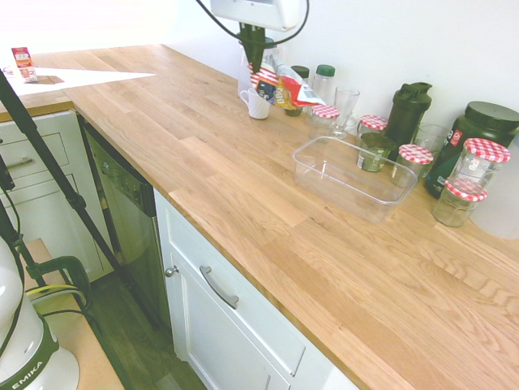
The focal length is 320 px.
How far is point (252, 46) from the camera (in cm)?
61.3
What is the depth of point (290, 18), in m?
0.523
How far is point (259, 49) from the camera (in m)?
0.620
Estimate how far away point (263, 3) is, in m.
0.533
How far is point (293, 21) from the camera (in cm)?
53.2
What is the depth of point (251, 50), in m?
0.621
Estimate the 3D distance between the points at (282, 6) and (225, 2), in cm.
14.3
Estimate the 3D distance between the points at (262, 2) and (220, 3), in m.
0.111
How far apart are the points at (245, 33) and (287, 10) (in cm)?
12.1
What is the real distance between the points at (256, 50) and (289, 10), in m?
0.115
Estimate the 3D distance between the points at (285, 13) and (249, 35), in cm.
11.1
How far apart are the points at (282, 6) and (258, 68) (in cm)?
15.6
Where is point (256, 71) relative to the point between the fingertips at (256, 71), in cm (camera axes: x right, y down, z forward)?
0.0, 0.4, -1.1
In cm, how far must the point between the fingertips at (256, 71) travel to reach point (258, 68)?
1.2
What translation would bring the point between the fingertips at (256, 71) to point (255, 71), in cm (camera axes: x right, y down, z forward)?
-0.2, 0.5, -1.3
